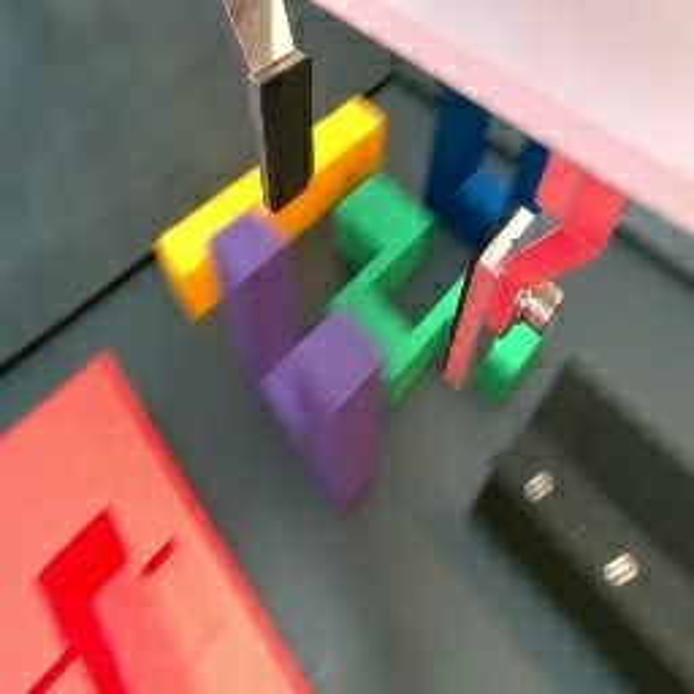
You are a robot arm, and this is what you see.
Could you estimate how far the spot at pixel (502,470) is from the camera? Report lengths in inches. It's 8.4 inches away.
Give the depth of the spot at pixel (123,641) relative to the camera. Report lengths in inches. The camera is 8.5 inches from the spot at pixel (123,641).
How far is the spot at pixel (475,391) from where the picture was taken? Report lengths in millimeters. It's roughly 289 millimeters from the lens.
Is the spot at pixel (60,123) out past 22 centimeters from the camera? yes
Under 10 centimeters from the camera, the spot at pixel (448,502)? no
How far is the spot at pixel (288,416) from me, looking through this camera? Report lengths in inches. Close to 9.6 inches.
